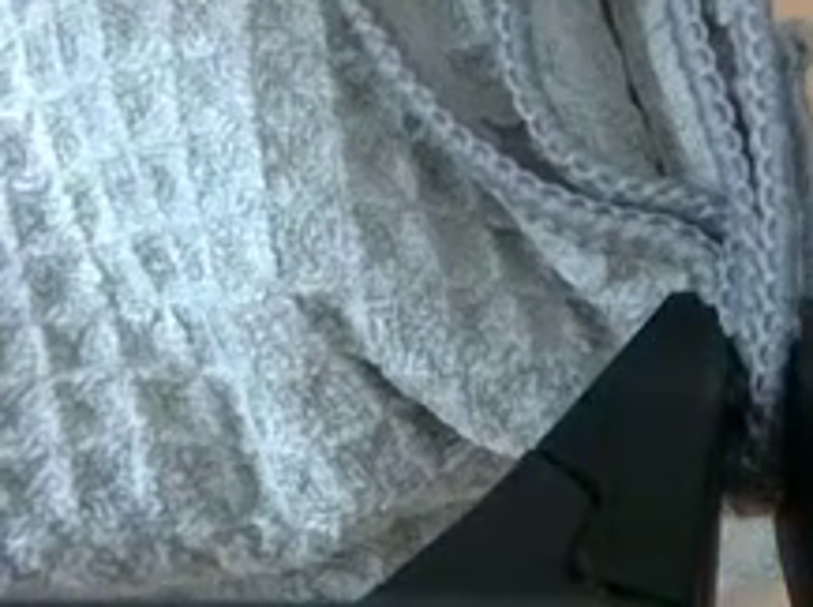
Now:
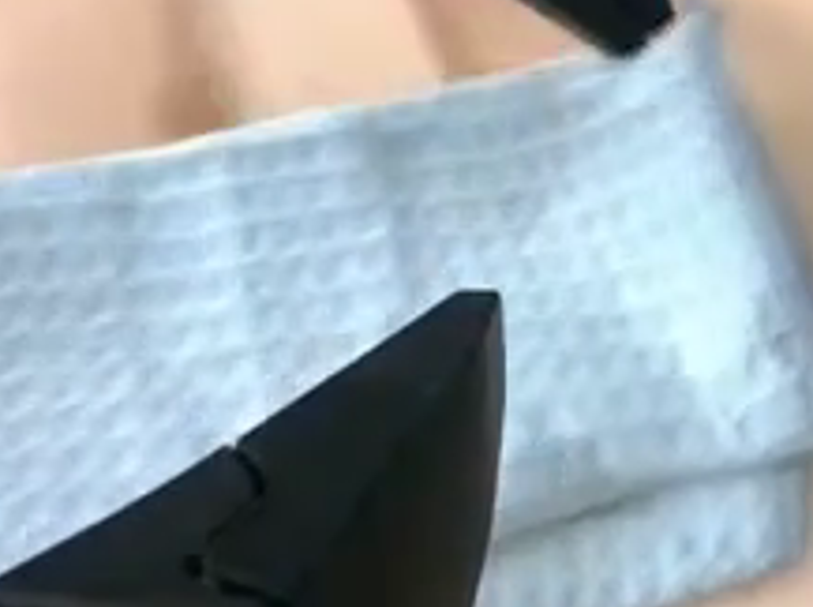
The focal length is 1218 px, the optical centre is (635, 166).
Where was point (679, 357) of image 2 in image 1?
hidden
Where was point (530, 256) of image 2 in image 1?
hidden
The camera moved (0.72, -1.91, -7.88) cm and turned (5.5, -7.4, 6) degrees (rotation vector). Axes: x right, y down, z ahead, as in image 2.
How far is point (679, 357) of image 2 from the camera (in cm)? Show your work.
Match in image 1: hidden, so can't triangulate
Depth ≈ 21.8 cm
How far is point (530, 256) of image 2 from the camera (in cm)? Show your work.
Match in image 1: hidden, so can't triangulate
Depth ≈ 23.1 cm
